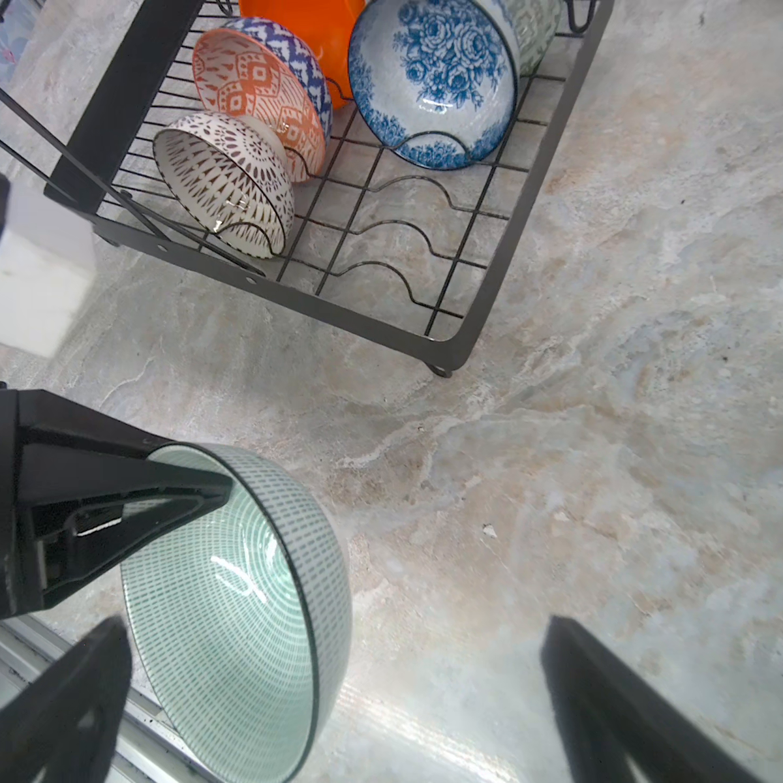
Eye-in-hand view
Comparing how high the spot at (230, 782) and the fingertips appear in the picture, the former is lower.
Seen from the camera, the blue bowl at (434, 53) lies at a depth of 31.5 cm.
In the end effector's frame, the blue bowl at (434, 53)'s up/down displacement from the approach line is 15.0 cm up.
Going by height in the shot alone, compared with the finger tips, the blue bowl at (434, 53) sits higher.
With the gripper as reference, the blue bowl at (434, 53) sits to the right.
